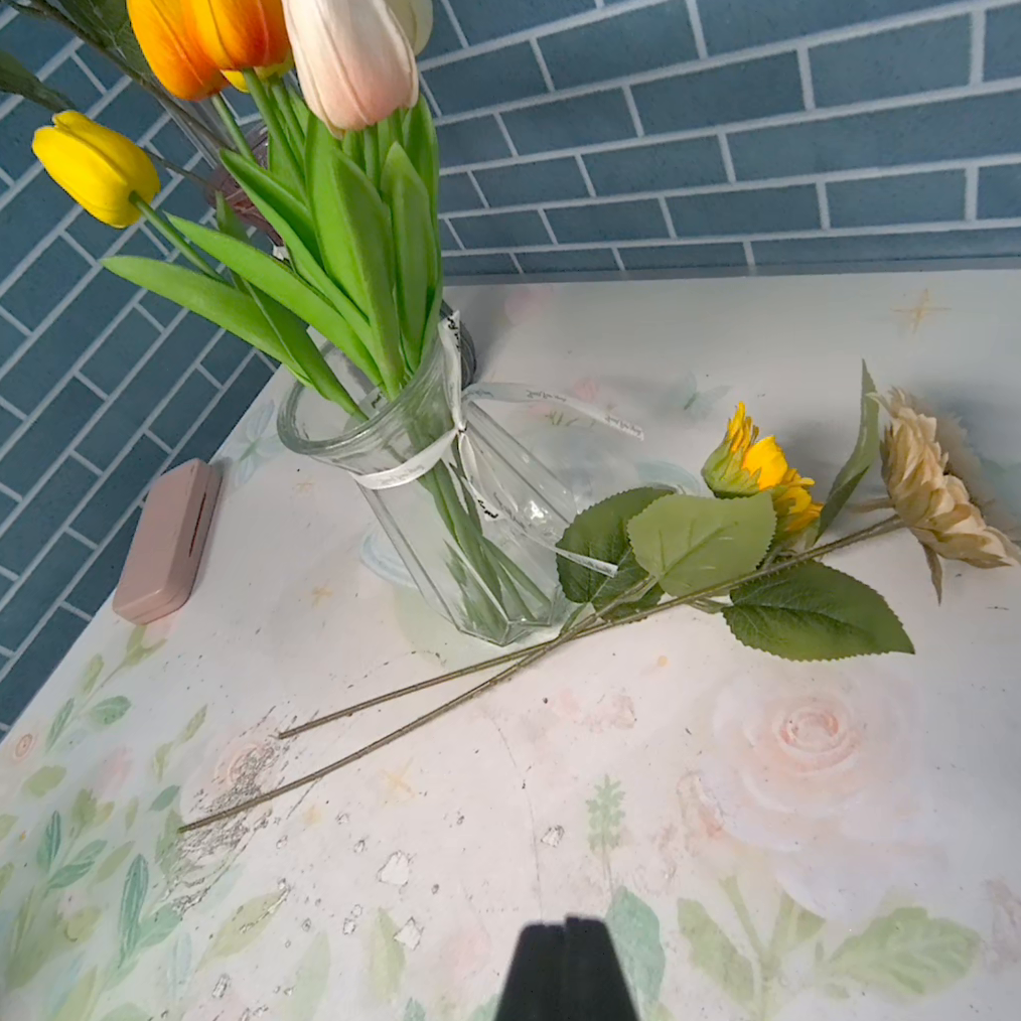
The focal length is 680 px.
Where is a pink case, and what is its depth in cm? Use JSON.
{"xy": [171, 533], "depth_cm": 63.7}
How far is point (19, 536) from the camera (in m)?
0.670
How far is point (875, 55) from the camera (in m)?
0.389
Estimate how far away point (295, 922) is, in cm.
40.5
